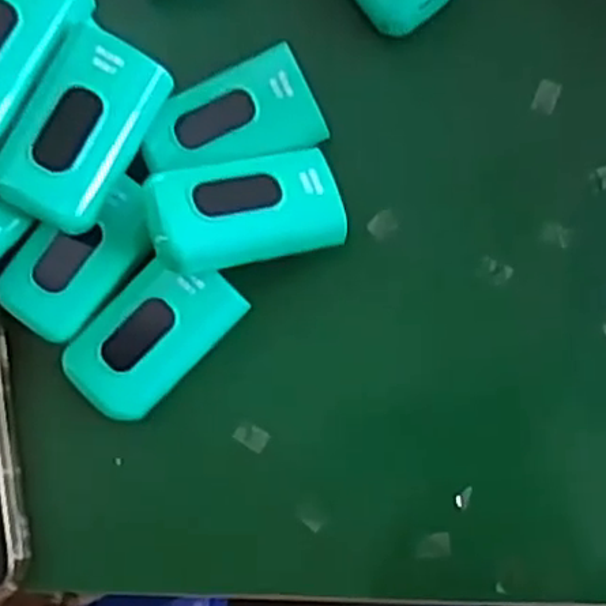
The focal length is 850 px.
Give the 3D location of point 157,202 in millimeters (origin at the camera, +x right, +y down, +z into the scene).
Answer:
(-48, -33, 303)

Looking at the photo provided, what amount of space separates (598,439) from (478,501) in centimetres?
5.4

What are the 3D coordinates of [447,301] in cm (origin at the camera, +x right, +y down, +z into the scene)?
(5.7, 0.0, 33.3)

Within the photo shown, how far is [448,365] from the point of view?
1.098ft

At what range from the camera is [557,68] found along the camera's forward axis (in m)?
0.33

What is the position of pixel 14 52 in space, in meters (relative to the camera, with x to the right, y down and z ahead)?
(-0.095, -0.082, 0.317)

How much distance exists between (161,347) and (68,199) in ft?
0.19

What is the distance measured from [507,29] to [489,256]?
8.7 centimetres

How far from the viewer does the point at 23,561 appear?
12.72 inches

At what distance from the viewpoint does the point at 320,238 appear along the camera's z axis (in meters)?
0.31

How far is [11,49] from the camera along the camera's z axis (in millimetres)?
316

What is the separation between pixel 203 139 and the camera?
0.33m

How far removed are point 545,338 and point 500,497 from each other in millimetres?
66

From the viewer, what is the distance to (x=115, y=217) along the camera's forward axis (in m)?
0.33

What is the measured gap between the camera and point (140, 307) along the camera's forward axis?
31.8cm

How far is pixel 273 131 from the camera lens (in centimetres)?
32.2

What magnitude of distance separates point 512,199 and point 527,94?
41 mm

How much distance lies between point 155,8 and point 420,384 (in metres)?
0.18
